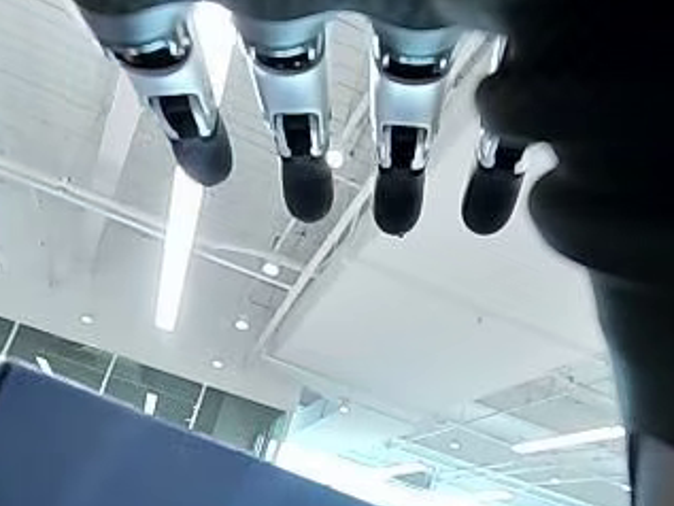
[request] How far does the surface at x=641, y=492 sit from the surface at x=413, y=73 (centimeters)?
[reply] 9.7cm
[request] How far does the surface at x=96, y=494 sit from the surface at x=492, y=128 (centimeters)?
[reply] 8.2cm
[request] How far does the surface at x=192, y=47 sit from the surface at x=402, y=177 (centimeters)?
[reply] 6.6cm
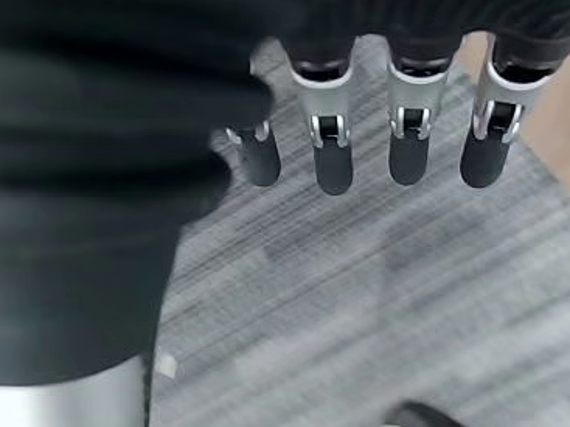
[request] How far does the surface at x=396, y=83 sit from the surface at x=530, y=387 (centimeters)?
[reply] 50.7cm
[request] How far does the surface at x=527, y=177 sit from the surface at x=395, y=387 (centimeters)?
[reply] 29.0cm
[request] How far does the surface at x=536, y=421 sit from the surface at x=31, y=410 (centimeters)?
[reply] 59.7cm
